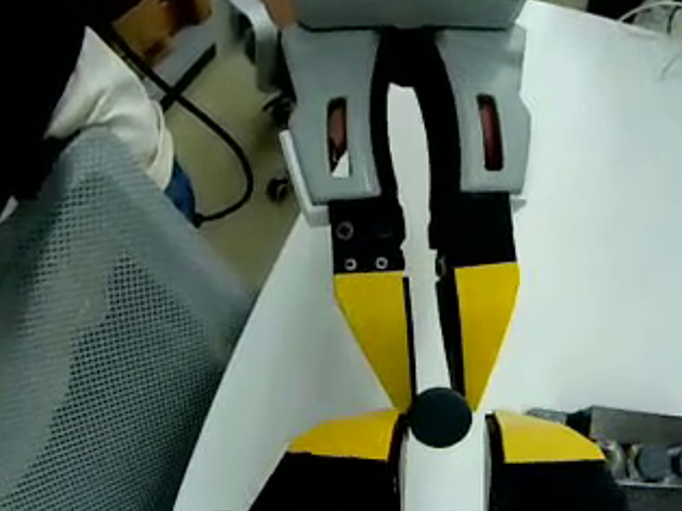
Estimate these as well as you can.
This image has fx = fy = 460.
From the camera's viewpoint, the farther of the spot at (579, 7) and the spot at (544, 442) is the spot at (579, 7).
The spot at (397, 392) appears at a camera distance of 0.134 m.
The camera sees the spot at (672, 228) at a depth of 0.300 m.
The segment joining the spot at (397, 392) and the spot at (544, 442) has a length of 0.053 m.
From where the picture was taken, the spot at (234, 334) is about 0.323 m away.
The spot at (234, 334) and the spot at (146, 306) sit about 0.075 m from each other.
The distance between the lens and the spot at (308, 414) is 0.268 m.
